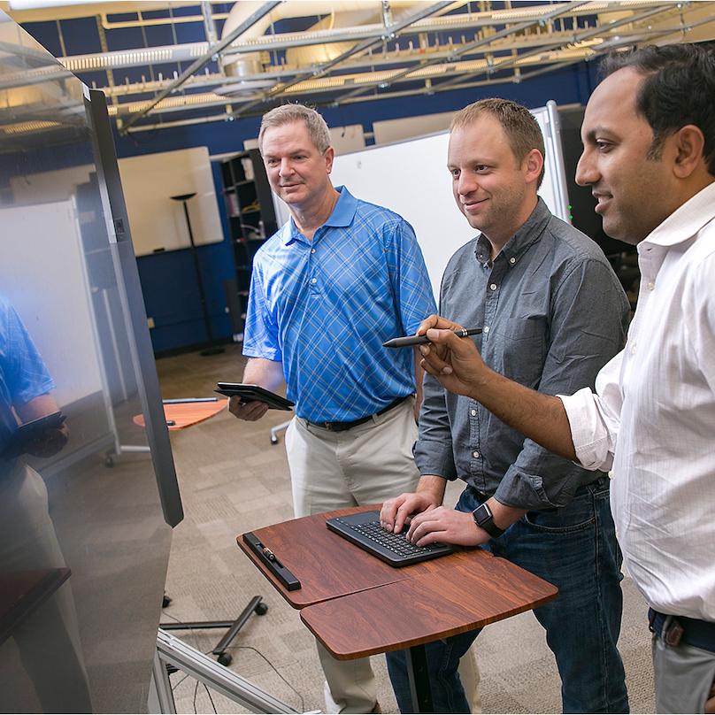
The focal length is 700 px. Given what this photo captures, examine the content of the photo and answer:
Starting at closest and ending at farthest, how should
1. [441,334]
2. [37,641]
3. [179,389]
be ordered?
[37,641]
[441,334]
[179,389]

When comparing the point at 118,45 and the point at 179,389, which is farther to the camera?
the point at 118,45

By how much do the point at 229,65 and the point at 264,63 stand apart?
674 millimetres

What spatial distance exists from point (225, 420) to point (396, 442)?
427 centimetres

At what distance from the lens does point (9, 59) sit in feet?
1.86

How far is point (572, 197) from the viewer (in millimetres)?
4480

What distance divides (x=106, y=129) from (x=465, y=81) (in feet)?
34.7

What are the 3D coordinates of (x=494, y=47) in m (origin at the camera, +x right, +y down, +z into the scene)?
(1.44, -3.27, 7.37)

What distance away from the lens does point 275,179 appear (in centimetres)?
197

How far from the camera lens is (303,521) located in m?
1.48

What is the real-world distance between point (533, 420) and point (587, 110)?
1.65 feet

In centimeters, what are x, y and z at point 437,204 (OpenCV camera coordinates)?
(49, -93, 426)

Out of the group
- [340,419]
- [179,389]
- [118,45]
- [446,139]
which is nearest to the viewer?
[340,419]

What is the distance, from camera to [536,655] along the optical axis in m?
2.29

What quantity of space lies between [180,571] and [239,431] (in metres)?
2.40

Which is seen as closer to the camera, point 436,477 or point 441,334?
point 441,334

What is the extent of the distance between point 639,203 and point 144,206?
9.48m

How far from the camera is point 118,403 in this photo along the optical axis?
2.68 feet

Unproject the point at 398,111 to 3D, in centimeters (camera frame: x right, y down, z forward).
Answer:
(63, -378, 1074)

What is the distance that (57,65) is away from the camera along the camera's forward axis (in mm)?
783

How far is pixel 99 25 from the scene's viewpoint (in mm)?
7906

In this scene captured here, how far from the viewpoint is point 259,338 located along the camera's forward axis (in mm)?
2172

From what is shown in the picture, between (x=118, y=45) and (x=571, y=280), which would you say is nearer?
(x=571, y=280)
